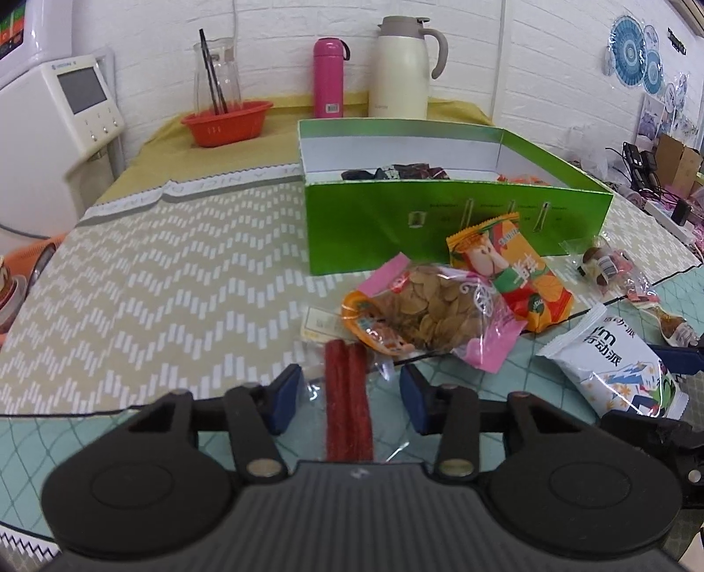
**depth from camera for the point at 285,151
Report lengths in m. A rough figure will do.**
0.46 meters

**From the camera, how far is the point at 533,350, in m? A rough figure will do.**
0.19 meters

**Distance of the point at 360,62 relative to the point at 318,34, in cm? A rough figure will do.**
12 centimeters

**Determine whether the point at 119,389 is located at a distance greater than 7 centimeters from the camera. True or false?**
True

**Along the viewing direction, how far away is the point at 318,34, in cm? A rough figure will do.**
55 centimeters

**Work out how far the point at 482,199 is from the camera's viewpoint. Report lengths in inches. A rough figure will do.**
8 inches

